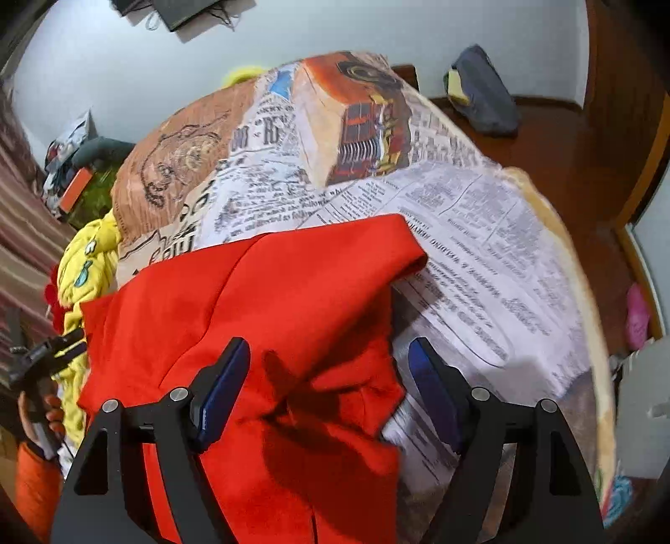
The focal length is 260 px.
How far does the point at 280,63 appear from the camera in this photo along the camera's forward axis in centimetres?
89.6

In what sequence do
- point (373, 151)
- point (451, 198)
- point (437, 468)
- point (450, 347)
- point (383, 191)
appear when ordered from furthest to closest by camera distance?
point (373, 151) → point (383, 191) → point (451, 198) → point (450, 347) → point (437, 468)

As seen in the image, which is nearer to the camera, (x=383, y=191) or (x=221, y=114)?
(x=383, y=191)

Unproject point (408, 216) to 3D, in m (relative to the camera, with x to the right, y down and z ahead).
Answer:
(0.067, -0.050, 0.202)

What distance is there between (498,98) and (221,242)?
4.281ft

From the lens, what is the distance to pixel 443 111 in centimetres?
107.7

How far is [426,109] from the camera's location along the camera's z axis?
0.361 m

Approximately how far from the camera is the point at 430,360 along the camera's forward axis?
87 mm

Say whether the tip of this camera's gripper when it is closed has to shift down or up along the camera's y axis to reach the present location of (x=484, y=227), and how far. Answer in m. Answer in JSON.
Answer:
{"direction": "up", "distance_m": 0.076}

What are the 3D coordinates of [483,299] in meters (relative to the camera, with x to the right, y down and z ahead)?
(0.102, 0.015, 0.145)

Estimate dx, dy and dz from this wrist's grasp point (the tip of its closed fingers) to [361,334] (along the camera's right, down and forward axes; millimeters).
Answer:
(18, -5, 12)

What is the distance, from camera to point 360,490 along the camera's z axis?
0.310 ft

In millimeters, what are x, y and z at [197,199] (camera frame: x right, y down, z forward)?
(-185, -111, 325)

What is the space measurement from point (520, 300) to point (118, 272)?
2.299 feet

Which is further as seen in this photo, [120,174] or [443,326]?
[120,174]

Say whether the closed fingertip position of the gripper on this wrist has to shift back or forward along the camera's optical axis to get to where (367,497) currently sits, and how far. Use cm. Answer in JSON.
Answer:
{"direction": "back", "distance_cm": 3.7}

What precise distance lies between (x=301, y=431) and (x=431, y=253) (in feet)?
0.476

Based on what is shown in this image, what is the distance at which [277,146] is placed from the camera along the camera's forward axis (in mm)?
360

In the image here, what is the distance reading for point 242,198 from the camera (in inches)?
10.61

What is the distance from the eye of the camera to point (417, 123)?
33.3cm

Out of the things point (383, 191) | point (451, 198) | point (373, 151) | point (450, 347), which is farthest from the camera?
point (373, 151)

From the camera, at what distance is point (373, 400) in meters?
0.131

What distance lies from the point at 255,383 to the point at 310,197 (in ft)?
0.602

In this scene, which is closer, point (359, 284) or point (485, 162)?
point (359, 284)

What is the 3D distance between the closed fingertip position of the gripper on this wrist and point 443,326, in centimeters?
7.5

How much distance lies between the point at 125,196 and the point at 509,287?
72.0 cm

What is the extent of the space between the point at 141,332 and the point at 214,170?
294 millimetres
